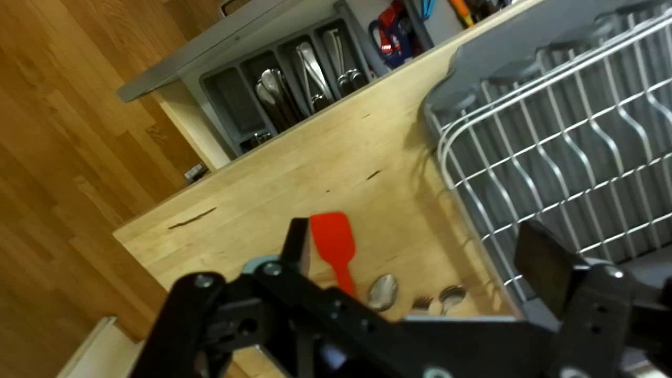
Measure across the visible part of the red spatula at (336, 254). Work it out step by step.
Real size ≈ 4.9 cm
Edges: (322, 259), (354, 250)
Apparent size = √((354 − 322)² + (259 − 250)²) = 33 px
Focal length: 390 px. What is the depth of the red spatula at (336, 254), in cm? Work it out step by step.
Depth = focal length × real size ÷ apparent size = 390 × 4.9 ÷ 33 = 57.9 cm
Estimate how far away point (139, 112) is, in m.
1.45
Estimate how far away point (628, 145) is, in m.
0.45
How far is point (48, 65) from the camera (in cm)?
138.8
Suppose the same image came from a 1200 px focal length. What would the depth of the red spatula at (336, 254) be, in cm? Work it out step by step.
Depth = focal length × real size ÷ apparent size = 1200 × 4.9 ÷ 33 = 178.2 cm
